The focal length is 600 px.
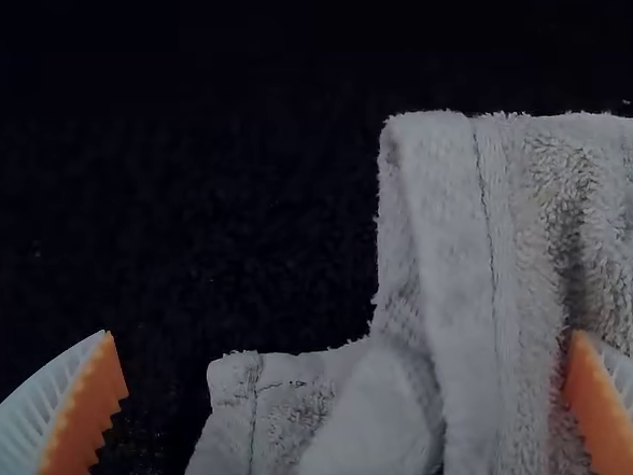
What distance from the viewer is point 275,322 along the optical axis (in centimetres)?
13.6

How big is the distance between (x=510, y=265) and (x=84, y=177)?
0.118 m

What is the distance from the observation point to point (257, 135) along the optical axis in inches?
6.15

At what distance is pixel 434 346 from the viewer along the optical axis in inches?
4.50

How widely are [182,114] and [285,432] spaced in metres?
0.092

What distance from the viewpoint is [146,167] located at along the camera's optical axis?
0.157 m

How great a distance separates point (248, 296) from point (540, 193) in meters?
0.072

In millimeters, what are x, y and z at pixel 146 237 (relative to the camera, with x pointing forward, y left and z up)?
(149, 44, 0)

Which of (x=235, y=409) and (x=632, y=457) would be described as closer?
(x=632, y=457)

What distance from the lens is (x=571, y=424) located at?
4.58 inches

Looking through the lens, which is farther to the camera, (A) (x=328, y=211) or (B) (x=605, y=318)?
(A) (x=328, y=211)

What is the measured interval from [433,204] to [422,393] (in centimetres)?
3.8

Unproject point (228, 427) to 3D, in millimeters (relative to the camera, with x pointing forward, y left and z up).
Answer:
(131, 21, -44)

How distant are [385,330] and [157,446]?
2.39 inches

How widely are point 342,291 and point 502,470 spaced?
55mm

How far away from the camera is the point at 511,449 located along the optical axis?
112mm

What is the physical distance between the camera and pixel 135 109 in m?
0.166

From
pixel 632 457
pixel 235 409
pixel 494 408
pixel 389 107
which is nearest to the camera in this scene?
pixel 632 457

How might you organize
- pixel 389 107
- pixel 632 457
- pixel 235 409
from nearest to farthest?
pixel 632 457 → pixel 235 409 → pixel 389 107

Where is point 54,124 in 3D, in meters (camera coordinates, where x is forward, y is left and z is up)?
(0.170, 0.085, 0.037)

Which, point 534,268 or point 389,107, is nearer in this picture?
point 534,268

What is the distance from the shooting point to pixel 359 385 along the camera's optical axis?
118 mm

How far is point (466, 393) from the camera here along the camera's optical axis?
11.2 centimetres
